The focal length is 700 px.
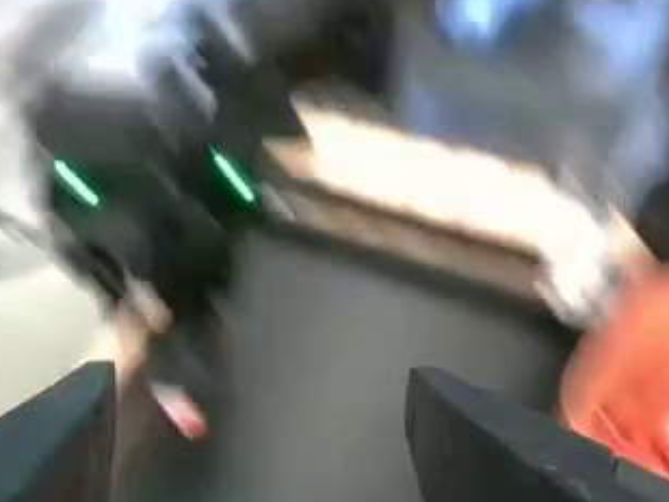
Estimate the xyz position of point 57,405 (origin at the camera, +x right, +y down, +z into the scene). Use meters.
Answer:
(-0.034, 0.019, 0.081)

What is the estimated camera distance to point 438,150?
0.813 metres

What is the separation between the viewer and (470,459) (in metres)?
0.089

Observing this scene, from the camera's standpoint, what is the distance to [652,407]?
0.556 metres

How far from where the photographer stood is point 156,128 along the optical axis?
362 mm

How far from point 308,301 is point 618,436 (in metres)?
0.259

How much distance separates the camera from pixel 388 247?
2.230 feet

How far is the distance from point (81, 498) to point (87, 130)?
303mm

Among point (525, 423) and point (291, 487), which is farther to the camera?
point (291, 487)

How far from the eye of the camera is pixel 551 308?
64.7 centimetres

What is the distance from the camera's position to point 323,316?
24.70 inches

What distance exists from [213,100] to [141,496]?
300 millimetres

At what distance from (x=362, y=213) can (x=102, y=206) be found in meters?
0.365

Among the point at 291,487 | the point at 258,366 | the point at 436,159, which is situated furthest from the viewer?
the point at 436,159

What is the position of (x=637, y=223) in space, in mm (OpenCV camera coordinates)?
(221, -19, 573)

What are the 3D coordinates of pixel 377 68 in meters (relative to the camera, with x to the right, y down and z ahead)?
(0.021, -0.096, 0.382)

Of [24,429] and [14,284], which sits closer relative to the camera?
[24,429]

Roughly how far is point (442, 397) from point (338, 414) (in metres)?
0.478

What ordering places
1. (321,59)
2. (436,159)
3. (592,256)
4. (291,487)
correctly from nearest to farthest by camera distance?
(321,59)
(291,487)
(592,256)
(436,159)

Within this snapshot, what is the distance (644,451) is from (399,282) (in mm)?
233

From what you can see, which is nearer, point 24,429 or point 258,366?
point 24,429

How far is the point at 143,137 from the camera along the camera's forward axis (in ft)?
1.187

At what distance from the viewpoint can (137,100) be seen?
35.6 cm
